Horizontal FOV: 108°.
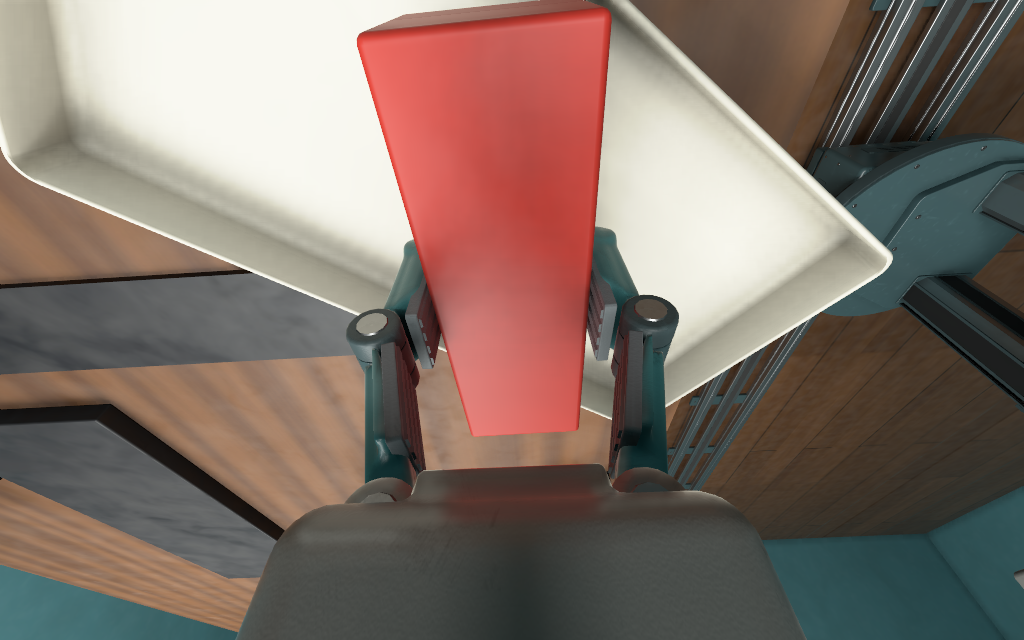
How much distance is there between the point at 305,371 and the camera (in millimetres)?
307

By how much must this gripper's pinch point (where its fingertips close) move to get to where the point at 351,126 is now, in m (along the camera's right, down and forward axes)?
(-0.074, -0.074, 0.036)

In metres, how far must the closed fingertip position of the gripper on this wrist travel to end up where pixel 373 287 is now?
0.123

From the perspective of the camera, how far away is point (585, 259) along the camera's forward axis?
0.107 meters

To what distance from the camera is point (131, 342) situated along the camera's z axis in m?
0.274

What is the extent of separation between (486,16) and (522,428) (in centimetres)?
14.4

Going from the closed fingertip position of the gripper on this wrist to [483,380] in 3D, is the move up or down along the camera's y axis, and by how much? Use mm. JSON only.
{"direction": "down", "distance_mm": 38}

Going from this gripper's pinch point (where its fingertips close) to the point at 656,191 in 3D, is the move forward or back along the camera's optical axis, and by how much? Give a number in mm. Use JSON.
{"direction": "forward", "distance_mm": 55}

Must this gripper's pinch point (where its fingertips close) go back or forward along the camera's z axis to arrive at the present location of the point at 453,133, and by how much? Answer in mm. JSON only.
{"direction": "back", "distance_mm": 52}

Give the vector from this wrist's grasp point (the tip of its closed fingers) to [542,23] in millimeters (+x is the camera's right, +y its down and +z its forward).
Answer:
(6, -41, -65)

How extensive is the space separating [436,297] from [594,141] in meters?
0.062

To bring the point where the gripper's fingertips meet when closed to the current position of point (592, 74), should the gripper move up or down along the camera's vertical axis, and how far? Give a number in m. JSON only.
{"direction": "up", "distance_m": 0.035}

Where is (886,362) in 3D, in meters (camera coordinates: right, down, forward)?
(1.483, 0.168, 1.478)

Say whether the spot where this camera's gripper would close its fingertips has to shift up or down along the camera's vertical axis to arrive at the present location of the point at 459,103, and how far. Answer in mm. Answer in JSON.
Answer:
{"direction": "up", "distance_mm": 31}

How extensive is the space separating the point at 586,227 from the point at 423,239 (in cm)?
4.4

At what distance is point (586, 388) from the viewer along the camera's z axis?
0.279m

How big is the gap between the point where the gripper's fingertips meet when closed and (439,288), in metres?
0.032

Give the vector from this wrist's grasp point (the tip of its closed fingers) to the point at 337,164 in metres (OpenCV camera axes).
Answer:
(-0.086, -0.062, 0.048)

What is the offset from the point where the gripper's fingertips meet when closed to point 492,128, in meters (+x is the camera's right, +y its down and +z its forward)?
(-0.004, -0.028, -0.053)

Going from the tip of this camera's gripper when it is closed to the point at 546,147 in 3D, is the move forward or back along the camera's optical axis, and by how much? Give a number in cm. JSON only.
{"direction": "back", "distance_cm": 5.0}
